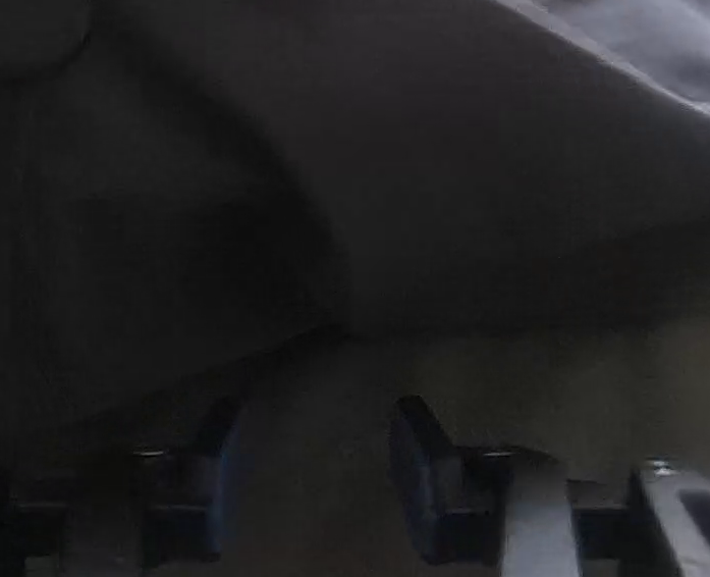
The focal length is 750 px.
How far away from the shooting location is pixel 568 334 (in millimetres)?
184

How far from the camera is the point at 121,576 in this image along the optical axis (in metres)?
0.07

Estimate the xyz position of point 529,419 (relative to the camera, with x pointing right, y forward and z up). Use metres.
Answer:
(0.041, 0.174, -0.031)

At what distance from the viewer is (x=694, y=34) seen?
292 mm

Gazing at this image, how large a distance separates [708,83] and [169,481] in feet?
0.84

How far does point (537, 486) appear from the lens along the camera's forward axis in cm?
8.7

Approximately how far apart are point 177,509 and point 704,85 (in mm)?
258

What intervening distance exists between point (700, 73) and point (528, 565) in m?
0.26

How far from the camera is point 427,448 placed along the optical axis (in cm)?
10.6

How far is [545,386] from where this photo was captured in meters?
0.18

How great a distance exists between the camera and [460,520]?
0.296 ft

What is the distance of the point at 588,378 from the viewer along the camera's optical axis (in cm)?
18.0

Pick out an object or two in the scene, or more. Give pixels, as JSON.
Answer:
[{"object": "dark garment", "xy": [304, 137]}]

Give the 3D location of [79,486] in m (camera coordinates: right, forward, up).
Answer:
(-0.032, 0.084, -0.024)
